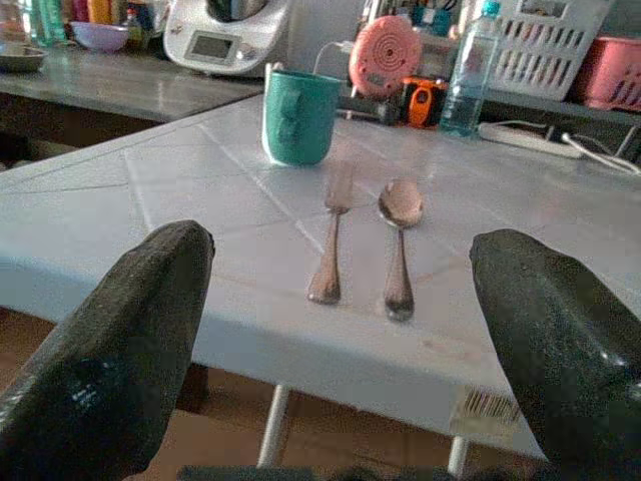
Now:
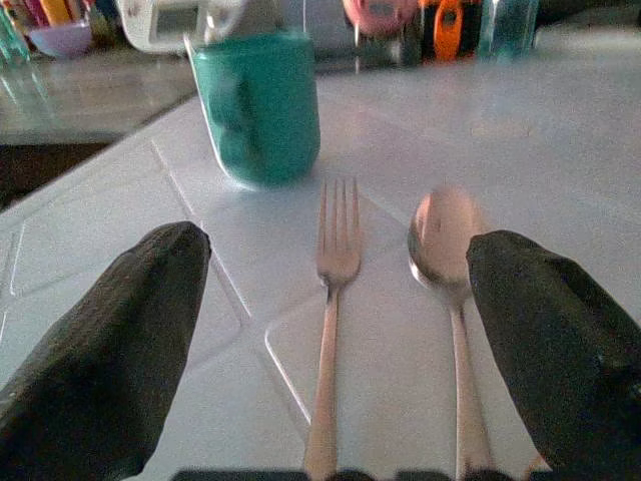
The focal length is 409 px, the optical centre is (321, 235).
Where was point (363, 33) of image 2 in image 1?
[359, 92]
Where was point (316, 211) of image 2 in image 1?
[323, 183]
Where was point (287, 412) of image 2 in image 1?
[312, 247]
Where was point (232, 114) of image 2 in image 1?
[292, 112]
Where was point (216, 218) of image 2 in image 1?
[259, 174]
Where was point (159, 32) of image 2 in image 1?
[193, 52]
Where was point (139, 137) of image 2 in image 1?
[189, 121]
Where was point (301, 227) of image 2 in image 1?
[314, 187]
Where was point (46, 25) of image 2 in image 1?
[86, 21]
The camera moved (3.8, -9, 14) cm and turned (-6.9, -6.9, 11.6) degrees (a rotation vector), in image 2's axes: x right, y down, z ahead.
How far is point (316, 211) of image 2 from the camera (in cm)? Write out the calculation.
Same point in image 1: (323, 183)
Lens distortion: small
With the camera's turn undone = (323, 183) rotated by (6.9, 6.9, -11.6) degrees = (357, 127)
Shift in y = 127 - 211 = -84 px
Pixels from centre = 127 - 235 = -108 px
Depth = (focal length * move down - pixels from centre * move ahead) / shift = (409 * (-9) - (-108) * 14) / (-84) = (-3681 - (-1512)) / (-84) = -2169 / (-84) = 25.8 cm
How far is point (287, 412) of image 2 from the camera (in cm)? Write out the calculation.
Same point in image 1: (312, 247)
Lens distortion: small
With the camera's turn undone = (312, 247) rotated by (6.9, 6.9, -11.6) degrees = (359, 194)
Shift in y = 194 - 412 = -218 px
Pixels from centre = 194 - 235 = -41 px
Depth = (focal length * move down - pixels from centre * move ahead) / shift = (409 * (-9) - (-41) * 14) / (-218) = (-3681 - (-574)) / (-218) = -3107 / (-218) = 14.3 cm
